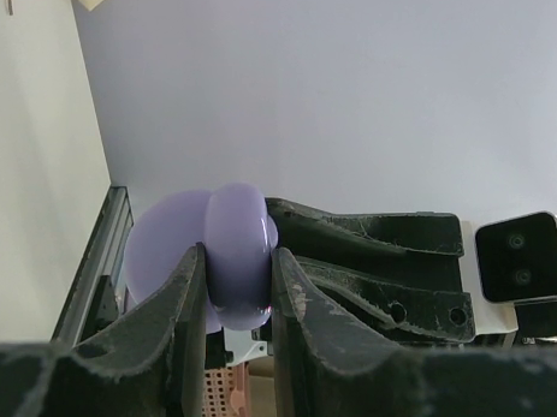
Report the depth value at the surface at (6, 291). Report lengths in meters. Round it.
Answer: Around 0.34 m.
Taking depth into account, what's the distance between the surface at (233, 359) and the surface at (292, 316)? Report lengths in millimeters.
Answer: Close to 446 mm.
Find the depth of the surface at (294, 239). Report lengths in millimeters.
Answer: 181 mm, roughly.
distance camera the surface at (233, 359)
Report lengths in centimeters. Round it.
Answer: Estimated at 51 cm.
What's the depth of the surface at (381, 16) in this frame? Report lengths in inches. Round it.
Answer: Roughly 26 in from the viewpoint.
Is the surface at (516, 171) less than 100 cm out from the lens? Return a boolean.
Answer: true
